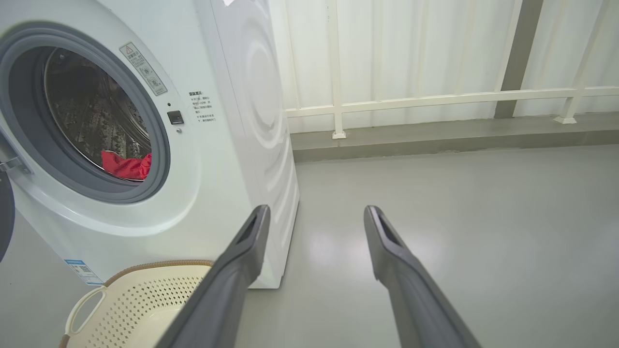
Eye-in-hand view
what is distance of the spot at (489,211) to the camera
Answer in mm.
Around 738 mm.
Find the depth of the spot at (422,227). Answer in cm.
Looks like 72.6 cm.
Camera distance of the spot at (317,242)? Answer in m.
Close to 0.732 m.
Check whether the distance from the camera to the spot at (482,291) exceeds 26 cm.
yep
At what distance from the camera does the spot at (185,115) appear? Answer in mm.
Looks like 384 mm.
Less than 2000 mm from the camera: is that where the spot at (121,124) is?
yep
